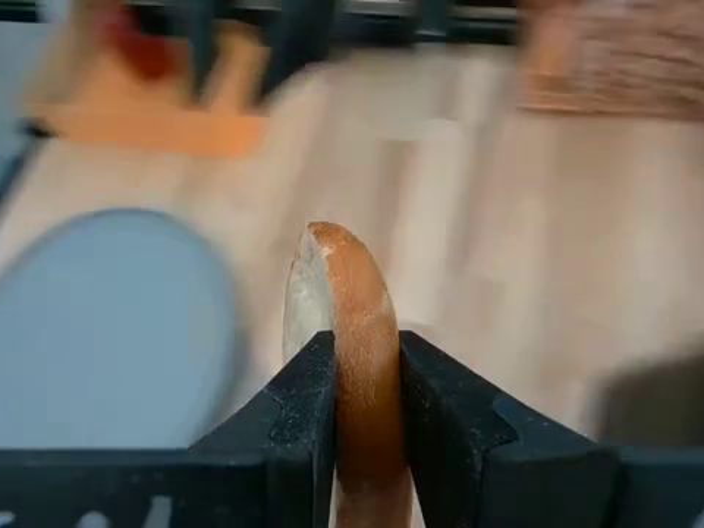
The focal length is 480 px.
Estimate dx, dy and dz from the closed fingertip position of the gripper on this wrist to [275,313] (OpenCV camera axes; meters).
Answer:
(-0.070, 0.023, 0.295)

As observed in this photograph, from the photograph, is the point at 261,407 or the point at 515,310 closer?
the point at 261,407

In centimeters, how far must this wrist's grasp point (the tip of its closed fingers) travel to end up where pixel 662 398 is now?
21.9

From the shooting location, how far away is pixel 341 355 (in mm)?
94

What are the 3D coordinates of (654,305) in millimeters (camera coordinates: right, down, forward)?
(225, 31, 366)

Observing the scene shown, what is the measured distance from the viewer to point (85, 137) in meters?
0.49

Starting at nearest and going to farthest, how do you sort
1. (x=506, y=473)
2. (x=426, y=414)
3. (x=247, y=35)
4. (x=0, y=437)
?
(x=506, y=473) → (x=426, y=414) → (x=0, y=437) → (x=247, y=35)

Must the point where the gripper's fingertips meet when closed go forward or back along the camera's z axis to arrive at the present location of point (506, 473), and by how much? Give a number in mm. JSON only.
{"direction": "back", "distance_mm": 53}

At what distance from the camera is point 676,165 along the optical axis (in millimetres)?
412

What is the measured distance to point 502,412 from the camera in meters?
0.07

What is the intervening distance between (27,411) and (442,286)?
36.5 cm

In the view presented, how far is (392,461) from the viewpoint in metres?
0.09

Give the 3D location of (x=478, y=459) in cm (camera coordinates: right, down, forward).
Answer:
(1.6, 2.6, 6.3)

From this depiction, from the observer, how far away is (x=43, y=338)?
41.6cm

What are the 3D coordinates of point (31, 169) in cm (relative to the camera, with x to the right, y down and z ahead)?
(-36.5, -10.8, 51.9)

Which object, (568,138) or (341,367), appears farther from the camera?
(568,138)

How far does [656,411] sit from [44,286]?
49.0 cm

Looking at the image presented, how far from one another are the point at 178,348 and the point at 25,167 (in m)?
0.32

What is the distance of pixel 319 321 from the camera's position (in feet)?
0.40

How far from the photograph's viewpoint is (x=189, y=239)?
1.421ft

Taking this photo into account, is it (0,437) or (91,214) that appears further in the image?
(91,214)

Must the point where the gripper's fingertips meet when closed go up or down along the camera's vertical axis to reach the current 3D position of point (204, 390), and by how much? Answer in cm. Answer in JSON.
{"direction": "down", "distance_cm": 8.2}

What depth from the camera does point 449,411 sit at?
72mm

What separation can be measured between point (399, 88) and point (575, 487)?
1.611 ft

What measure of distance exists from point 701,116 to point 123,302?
20.28 inches

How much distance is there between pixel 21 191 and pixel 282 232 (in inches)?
12.42

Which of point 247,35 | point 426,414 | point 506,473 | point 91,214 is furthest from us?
point 247,35
